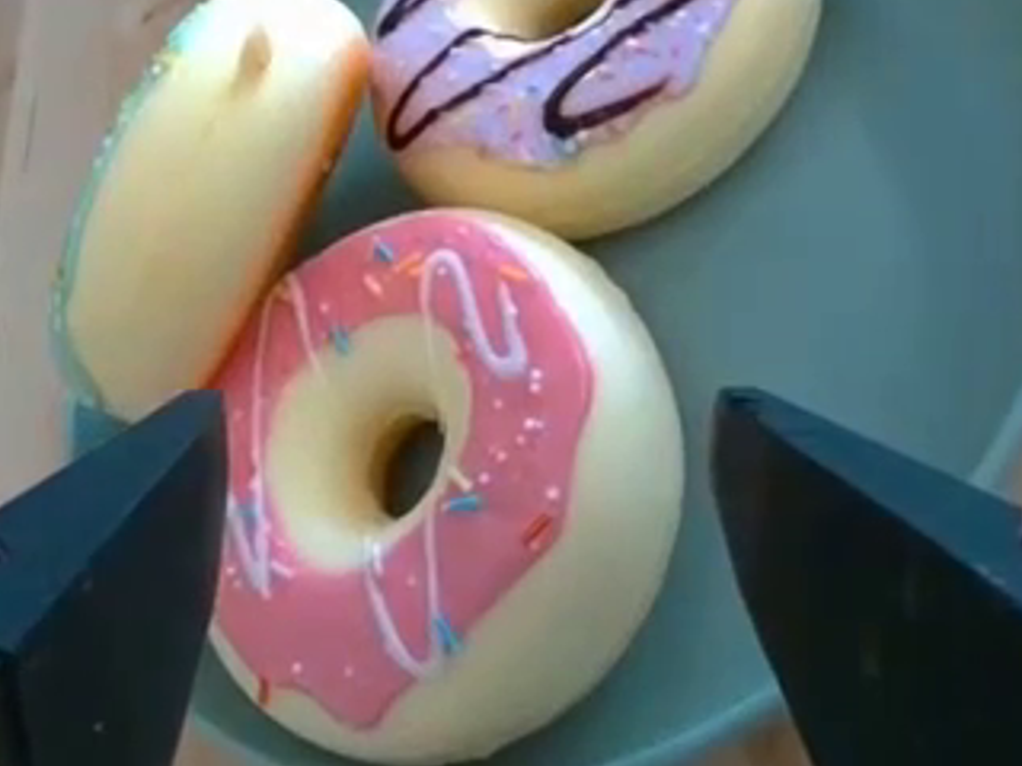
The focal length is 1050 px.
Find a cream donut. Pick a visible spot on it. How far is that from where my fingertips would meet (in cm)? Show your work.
Where the fingertips would meet: pixel (496, 452), depth: about 10.9 cm
Cream donut: pixel (231, 126), depth: about 15.7 cm
Ahead = object depth - fingertip depth = 15.7 - 10.9 = 4.8 cm
Right of the fingertips: about -3.5 cm
Down from the fingertips: about -4.1 cm
Straight-line distance = sqrt(ahead^2 + right^2 + down^2) = sqrt(4.8^2 + (-3.5)^2 + (-4.1)^2) = 7.2 cm
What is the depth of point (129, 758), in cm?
7.7
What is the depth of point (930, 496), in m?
0.08
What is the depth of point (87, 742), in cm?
6.9
